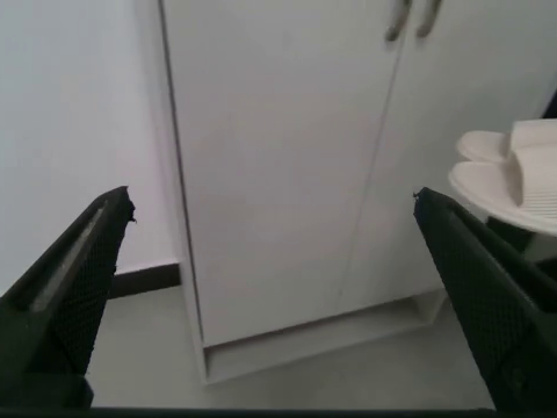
Q: Estimate the camera's range to the point at column 258, row 185. (in centimetres) Number only.
A: 50.5
Q: Farther one, the white slippers at column 536, row 174 or the point at column 523, row 33?
A: point at column 523, row 33
Q: How much distance separates the camera from the point at column 199, row 47 (centimetres)? Number only.
A: 36.5
Q: Which is the closer of the two, the point at column 340, row 182 or the point at column 140, row 107?
A: point at column 340, row 182
Q: The point at column 183, row 148 vs the point at column 125, row 47, which is nearer the lens?
A: point at column 183, row 148
